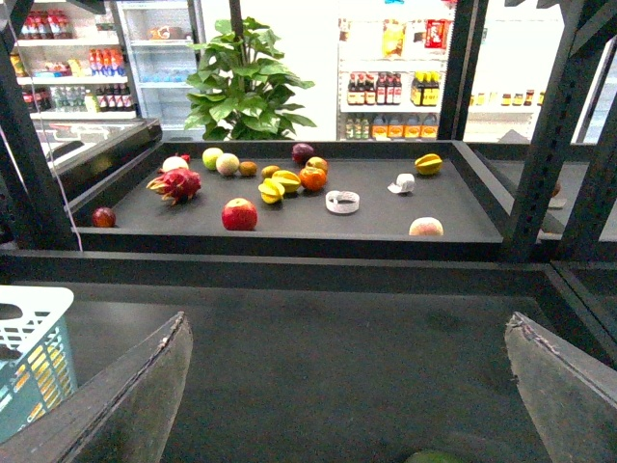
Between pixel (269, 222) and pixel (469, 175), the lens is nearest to pixel (269, 222).
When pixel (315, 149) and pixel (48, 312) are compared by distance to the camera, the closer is pixel (48, 312).
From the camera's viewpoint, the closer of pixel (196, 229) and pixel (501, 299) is pixel (501, 299).
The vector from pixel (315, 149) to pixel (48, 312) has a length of 46.7in.
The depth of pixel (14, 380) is 17.2in.
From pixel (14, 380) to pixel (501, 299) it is 32.7in.
